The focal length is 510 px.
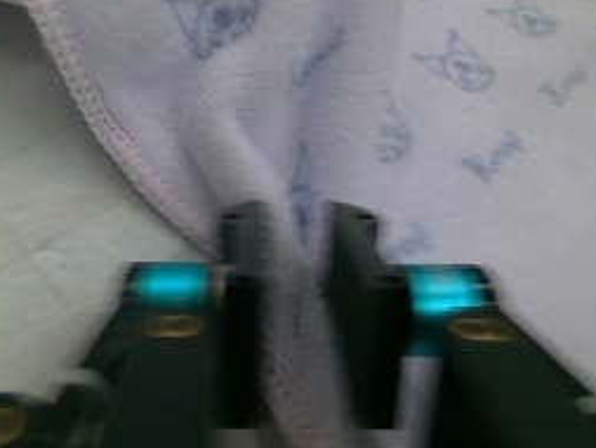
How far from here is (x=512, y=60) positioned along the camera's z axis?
189 millimetres

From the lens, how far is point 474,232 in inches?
5.14

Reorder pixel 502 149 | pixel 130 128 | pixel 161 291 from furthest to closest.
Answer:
pixel 502 149 → pixel 130 128 → pixel 161 291

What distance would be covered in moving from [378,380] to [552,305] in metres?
0.064

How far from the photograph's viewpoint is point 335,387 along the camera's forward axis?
0.089m

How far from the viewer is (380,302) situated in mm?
76

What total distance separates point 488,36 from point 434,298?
14.6 centimetres

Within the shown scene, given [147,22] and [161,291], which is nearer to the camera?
[161,291]

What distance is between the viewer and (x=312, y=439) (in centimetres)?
8.5

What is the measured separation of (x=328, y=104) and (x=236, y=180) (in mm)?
42

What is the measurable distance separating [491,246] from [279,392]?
0.070m

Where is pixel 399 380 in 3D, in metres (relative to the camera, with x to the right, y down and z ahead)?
(0.015, 0.024, 0.079)

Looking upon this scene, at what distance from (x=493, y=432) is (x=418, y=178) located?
0.278 ft

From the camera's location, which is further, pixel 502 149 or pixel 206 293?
pixel 502 149

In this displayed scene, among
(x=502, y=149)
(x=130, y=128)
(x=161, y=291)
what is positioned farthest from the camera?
(x=502, y=149)

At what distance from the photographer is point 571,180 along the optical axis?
16.4 cm

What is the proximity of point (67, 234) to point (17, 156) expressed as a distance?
0.078ft

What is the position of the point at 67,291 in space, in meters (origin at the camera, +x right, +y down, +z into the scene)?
(-0.047, 0.014, 0.100)

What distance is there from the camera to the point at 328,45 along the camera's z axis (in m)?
0.140

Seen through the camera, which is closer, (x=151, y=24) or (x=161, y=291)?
(x=161, y=291)

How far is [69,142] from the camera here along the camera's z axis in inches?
4.62

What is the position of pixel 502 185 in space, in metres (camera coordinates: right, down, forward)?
(0.057, -0.011, 0.149)

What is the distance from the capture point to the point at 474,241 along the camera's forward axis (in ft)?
0.420
